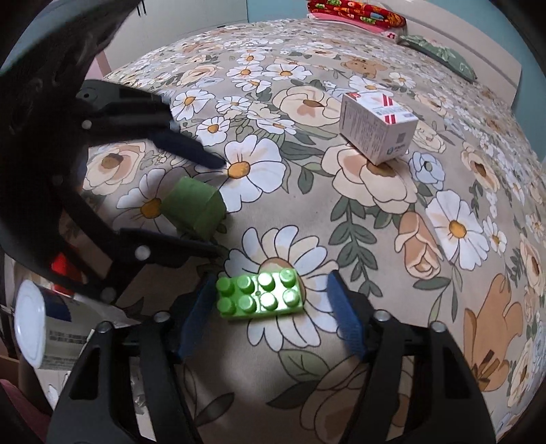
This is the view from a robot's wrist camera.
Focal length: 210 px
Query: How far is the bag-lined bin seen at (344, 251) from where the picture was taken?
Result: Not in view.
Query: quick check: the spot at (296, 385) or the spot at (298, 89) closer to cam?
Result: The spot at (296, 385).
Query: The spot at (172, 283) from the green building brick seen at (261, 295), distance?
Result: 5.9 cm.
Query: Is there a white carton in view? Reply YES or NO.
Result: YES.
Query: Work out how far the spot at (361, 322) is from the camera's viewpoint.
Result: 7.3 cm.
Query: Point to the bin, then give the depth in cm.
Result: Bin not found.
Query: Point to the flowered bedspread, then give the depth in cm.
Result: (375, 222), 13.4 cm
